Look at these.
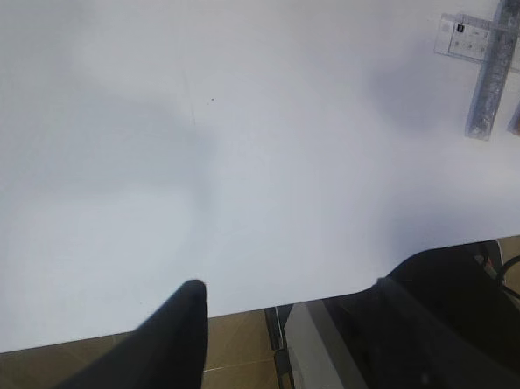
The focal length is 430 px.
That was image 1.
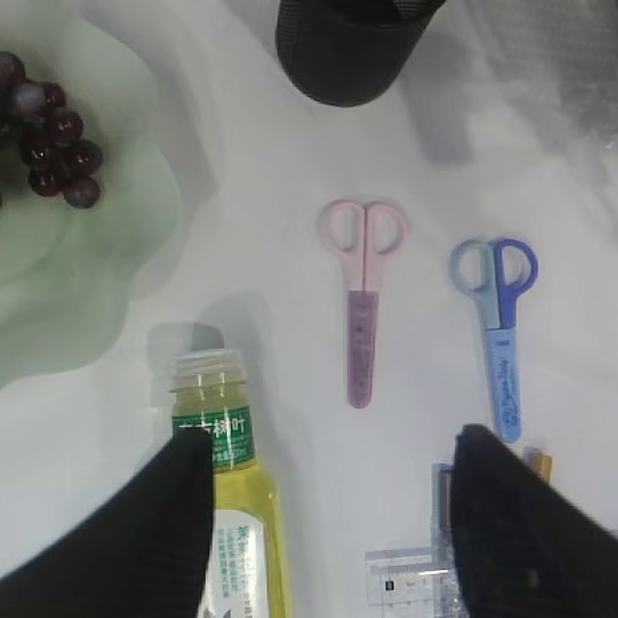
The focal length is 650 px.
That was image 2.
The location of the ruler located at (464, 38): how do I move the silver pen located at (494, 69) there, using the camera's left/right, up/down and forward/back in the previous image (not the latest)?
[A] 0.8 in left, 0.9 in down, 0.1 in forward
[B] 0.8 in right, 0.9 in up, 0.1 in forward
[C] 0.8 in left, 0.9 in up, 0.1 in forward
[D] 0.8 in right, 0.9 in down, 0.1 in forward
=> C
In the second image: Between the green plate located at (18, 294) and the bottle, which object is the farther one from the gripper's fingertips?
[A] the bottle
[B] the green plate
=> B
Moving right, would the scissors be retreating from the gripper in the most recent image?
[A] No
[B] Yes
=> B
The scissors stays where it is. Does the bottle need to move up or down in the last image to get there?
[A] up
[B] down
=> A
